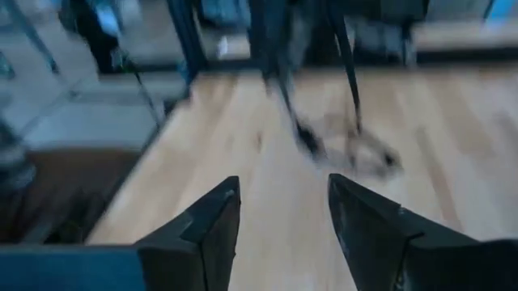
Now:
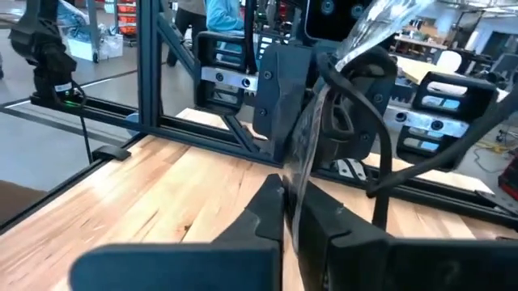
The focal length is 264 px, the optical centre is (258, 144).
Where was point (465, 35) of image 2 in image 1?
out of view
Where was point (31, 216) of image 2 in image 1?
[142, 159]
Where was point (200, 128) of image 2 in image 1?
[243, 58]
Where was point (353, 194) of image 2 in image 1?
[408, 78]
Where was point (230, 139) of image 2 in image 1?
hidden
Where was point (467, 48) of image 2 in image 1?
out of view
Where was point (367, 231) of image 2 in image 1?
on the gripper
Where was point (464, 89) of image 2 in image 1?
out of view
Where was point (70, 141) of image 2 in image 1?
[133, 109]
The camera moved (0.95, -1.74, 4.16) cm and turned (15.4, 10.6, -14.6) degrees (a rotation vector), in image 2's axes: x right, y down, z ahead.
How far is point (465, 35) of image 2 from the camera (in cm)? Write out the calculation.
In image 1: out of view, so can't triangulate
Depth by eye ≈ 349.4 cm
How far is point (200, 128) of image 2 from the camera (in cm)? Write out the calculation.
In image 1: (243, 58)
Lens distortion: small
Corrected for the turn = (243, 58) rotated by (-15.4, -10.6, 14.6) degrees = (208, 123)
Parallax in x = 208 - 200 = 8 px, too small to triangulate
Depth by eye ≈ 57.7 cm
